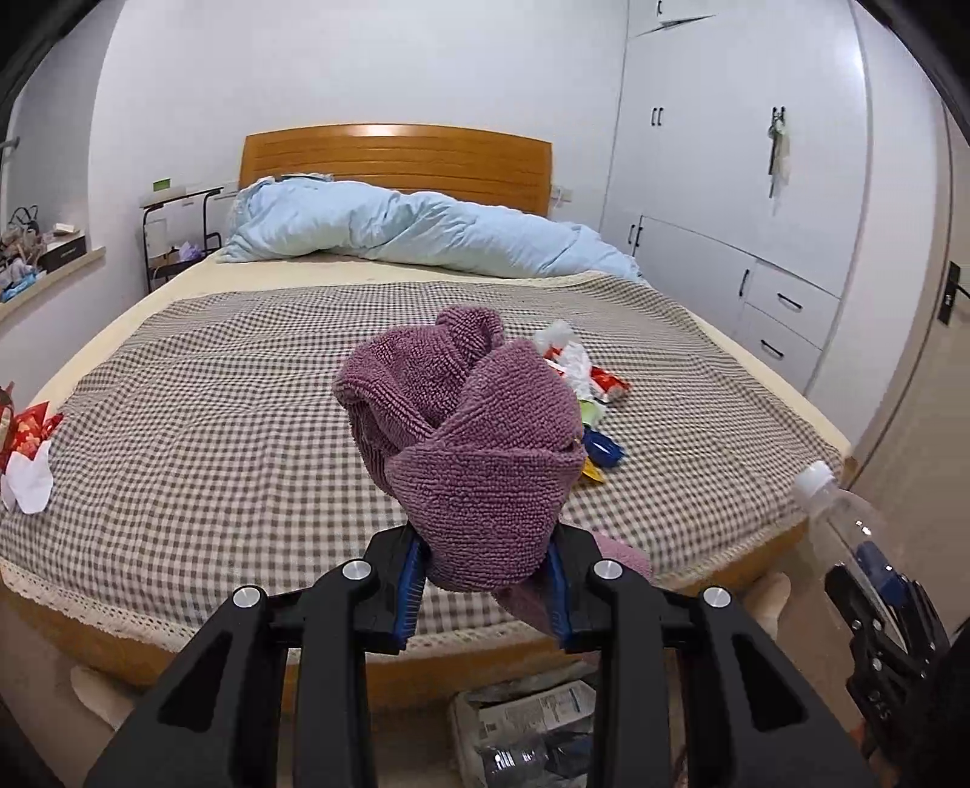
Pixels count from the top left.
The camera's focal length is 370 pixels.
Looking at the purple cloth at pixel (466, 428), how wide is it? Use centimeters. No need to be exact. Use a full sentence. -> To grasp the purple cloth at pixel (466, 428), the gripper must open about 6 centimeters.
